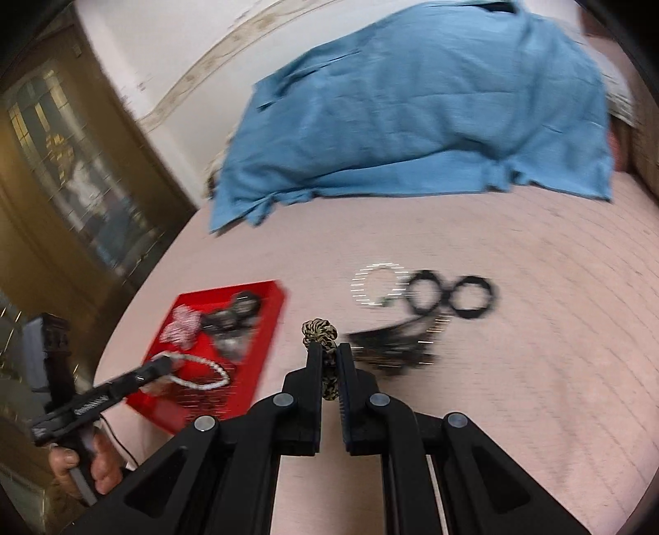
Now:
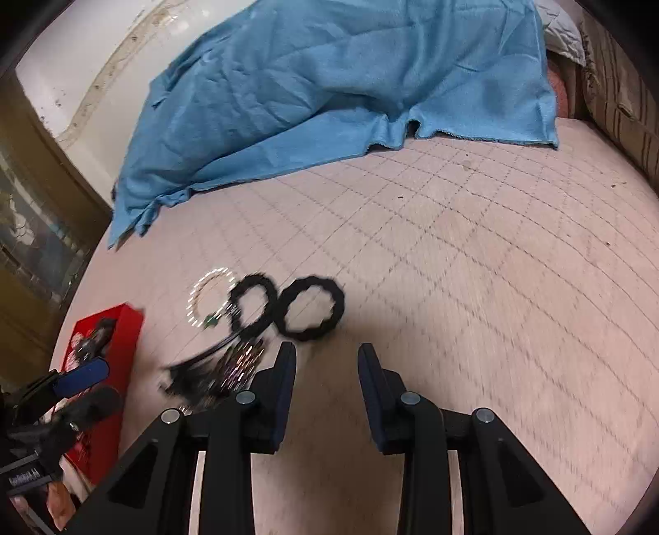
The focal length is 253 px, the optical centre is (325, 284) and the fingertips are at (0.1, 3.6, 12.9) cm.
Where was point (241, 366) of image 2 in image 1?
[431, 334]
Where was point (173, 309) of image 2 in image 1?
[329, 291]
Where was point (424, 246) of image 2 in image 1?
[534, 264]
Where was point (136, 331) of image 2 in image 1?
[281, 307]
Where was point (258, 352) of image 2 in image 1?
[443, 324]
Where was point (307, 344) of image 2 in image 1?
[471, 321]
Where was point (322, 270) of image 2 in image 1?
[474, 272]
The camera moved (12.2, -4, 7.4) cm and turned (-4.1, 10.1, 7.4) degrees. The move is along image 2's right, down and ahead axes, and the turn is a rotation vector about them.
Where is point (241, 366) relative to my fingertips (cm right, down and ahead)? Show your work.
Match in image 1: (431, 334)
Lens distortion: too large to triangulate
Estimated depth ≈ 17.3 cm
Right of the camera ≈ -6.2 cm
Down from the camera ≈ 6.1 cm
Offset = (right, down, depth) − fingertips = (-6.2, 6.1, 17.3) − (0.1, 3.6, 12.9) = (-6.3, 2.5, 4.4) cm
Between the fingers? no
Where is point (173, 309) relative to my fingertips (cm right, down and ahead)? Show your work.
Match in image 1: (329, 291)
Lens distortion: too large to triangulate
Estimated depth ≈ 25.1 cm
Right of the camera ≈ -17.4 cm
Down from the camera ≈ 2.9 cm
Offset = (right, down, depth) − fingertips = (-17.4, 2.9, 25.1) − (0.1, 3.6, 12.9) = (-17.5, -0.7, 12.2) cm
Between the fingers? no
